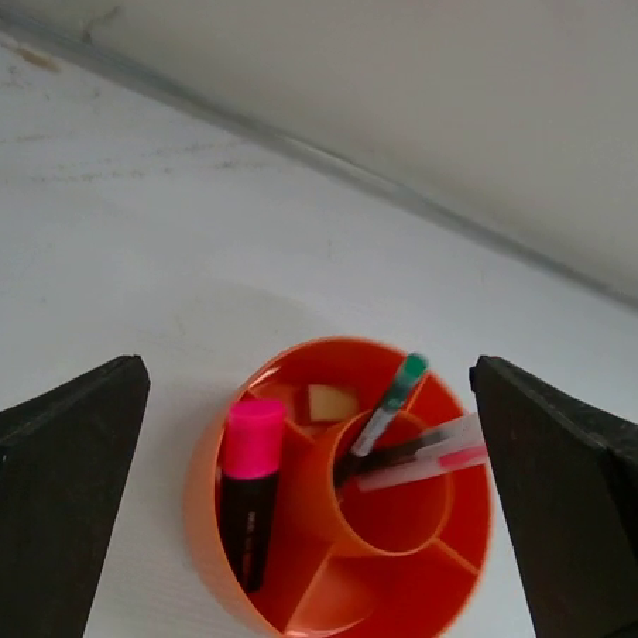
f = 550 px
1. From the orange organiser located at (345, 578), is the gripper toward the right or left edge of the image?
Left.
2. Will a move to the left bring the gripper farther from the pink highlighter located at (253, 432)? Reply YES or NO.
NO.
3. Will moving the gripper forward by 0.015m overshoot the pink highlighter located at (253, 432) at the fingertips? Reply YES or NO.
NO.
4. Direction in the image for moving the pink highlighter located at (253, 432) to the orange organiser located at (345, 578)? Answer up or down.
Down.
